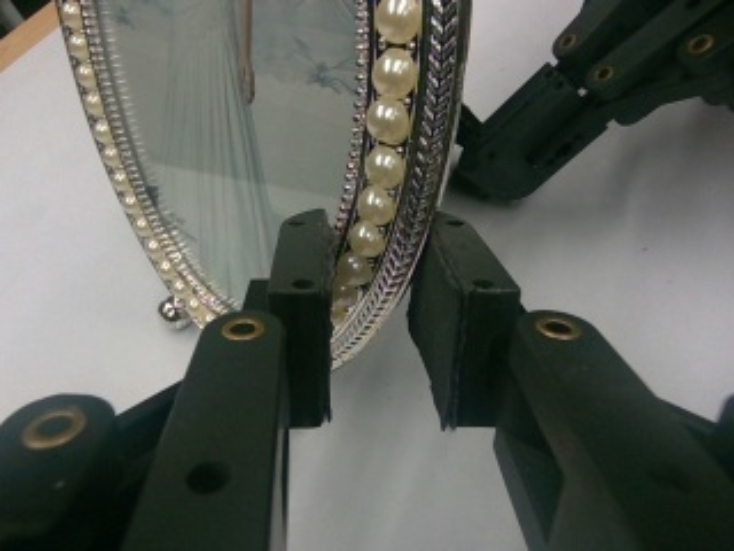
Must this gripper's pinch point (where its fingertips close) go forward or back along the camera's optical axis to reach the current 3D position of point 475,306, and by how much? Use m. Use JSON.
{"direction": "back", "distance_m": 0.029}

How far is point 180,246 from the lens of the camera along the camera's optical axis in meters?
0.15

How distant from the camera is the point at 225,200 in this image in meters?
0.14

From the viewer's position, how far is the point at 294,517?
0.14m

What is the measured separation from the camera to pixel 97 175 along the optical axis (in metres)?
0.24

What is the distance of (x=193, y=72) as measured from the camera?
12.4 cm

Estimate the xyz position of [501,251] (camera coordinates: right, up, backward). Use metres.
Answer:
(0.046, 0.008, -0.175)

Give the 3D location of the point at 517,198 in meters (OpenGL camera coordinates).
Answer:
(0.050, 0.026, -0.169)

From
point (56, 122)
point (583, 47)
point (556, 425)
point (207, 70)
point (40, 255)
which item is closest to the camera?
point (556, 425)

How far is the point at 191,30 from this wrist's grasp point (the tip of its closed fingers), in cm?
6.9

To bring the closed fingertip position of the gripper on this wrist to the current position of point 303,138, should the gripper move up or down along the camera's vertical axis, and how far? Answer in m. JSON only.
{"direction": "up", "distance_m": 0.027}

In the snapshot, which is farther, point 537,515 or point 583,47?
point 583,47

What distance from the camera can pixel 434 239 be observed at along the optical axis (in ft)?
0.30

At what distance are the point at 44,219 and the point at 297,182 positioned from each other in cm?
17.0

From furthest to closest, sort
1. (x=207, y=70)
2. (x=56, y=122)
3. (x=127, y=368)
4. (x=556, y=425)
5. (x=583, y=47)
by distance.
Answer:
(x=56, y=122) → (x=127, y=368) → (x=583, y=47) → (x=207, y=70) → (x=556, y=425)

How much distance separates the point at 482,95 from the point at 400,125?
0.523 feet

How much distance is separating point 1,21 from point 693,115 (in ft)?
6.14

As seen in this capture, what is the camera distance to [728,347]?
0.14m

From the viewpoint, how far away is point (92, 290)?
0.639 feet

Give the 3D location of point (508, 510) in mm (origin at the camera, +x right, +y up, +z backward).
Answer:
(36, -60, -129)

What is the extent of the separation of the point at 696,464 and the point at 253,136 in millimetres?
111

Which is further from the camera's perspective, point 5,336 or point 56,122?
point 56,122

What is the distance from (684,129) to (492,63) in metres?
0.09

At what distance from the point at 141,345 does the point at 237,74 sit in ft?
0.35

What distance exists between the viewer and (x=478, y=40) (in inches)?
9.86

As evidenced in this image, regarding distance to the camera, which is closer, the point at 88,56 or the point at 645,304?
the point at 88,56

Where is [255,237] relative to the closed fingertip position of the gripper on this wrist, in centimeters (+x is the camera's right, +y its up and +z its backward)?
(-3.0, 0.6, -3.1)
